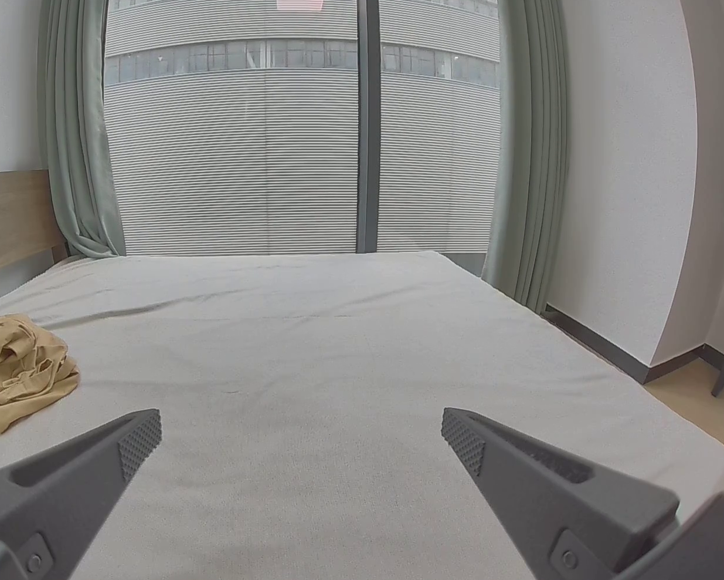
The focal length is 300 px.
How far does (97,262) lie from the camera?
109.3 centimetres

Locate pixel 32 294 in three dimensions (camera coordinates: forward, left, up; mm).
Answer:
(701, 1174, -50)

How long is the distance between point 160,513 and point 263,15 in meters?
1.85

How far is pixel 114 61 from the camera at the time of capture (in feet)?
3.10

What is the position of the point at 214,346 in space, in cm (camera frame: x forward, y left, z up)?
(63.5, 33.1, -13.4)

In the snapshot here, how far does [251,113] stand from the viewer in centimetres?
126.4

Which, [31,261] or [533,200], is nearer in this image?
[31,261]

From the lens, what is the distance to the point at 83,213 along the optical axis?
1.04 meters

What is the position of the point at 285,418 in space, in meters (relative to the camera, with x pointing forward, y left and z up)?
(0.471, 0.119, -0.212)

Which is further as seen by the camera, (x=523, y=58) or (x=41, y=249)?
(x=523, y=58)

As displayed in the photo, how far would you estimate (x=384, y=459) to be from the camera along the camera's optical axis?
41.5 centimetres

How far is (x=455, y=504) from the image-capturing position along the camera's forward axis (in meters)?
0.35

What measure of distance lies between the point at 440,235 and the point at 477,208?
257 millimetres

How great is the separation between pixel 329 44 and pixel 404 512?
1.76 metres

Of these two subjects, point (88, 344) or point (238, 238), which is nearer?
point (88, 344)

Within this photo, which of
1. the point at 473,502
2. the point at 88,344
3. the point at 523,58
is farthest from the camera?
the point at 523,58

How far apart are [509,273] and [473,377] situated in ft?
3.88

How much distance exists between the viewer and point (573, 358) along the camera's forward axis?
0.66m

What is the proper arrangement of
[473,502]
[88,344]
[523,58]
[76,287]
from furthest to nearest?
1. [523,58]
2. [76,287]
3. [88,344]
4. [473,502]

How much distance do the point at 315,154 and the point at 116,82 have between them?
113.1 cm

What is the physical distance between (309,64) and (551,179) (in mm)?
1398

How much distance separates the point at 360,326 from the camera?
78.5 cm

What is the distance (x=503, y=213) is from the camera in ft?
4.95
